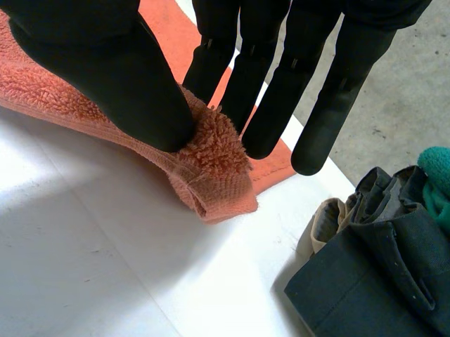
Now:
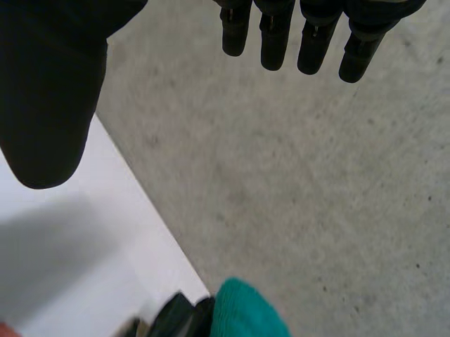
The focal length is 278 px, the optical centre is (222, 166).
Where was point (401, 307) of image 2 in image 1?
out of view
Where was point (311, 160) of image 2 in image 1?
out of view
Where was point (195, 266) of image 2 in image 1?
[353, 182]
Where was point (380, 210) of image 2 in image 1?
out of view
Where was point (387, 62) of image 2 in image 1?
out of view
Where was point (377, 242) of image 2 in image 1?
out of view
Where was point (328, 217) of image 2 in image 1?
out of view
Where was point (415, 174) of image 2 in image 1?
out of view
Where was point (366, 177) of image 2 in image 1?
out of view
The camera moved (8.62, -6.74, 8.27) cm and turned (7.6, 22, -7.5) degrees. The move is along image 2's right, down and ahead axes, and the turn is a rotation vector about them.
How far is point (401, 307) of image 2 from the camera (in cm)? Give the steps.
Same point in image 1: out of view, so can't triangulate
Estimated depth ≈ 53.8 cm
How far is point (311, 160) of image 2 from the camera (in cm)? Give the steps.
Same point in image 1: out of view, so can't triangulate
Estimated depth ≈ 52.8 cm
